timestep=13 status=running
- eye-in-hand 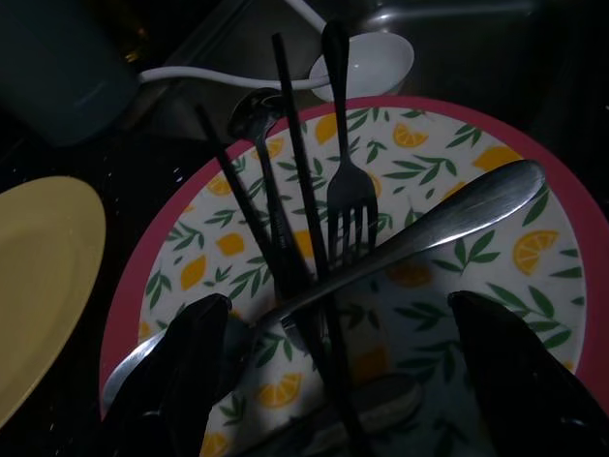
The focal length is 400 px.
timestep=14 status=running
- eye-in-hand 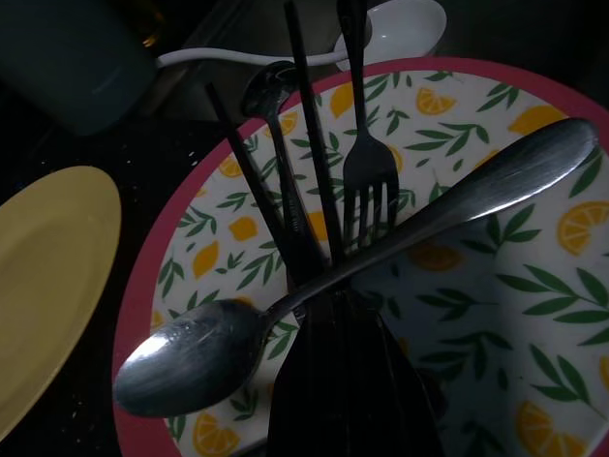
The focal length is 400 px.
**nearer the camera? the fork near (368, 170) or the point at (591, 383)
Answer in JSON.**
{"answer": "point at (591, 383)"}

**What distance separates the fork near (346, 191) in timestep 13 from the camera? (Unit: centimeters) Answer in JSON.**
{"answer_cm": 18.9}

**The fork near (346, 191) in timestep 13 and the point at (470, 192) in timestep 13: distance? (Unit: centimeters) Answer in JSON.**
{"answer_cm": 5.9}

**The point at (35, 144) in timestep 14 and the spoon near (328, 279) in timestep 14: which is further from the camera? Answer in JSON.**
{"answer": "point at (35, 144) in timestep 14"}

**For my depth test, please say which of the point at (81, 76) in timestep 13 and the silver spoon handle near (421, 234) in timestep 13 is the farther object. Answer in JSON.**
{"answer": "point at (81, 76) in timestep 13"}

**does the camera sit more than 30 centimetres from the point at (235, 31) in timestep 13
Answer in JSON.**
{"answer": true}

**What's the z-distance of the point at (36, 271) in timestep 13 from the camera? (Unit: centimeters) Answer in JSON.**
{"answer_cm": 25.6}

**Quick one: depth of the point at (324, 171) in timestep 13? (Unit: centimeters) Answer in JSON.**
{"answer_cm": 20.4}

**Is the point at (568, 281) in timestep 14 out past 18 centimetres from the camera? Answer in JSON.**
{"answer": false}

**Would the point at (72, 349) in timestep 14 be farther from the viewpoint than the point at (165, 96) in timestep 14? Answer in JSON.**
{"answer": false}

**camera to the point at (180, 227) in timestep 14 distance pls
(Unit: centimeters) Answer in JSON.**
{"answer_cm": 19.8}

